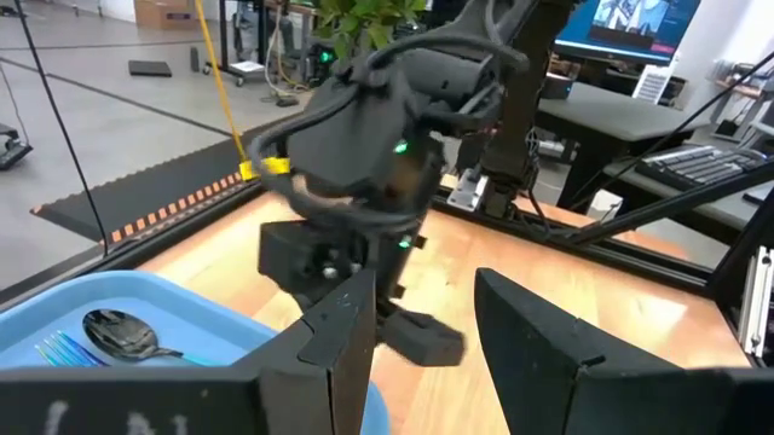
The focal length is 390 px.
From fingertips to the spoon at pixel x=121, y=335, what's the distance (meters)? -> Estimated at 0.356m.
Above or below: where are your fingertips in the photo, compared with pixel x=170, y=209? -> The fingertips appear below pixel x=170, y=209 in the photo.
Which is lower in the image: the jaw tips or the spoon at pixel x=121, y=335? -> The spoon at pixel x=121, y=335 is lower in the image.
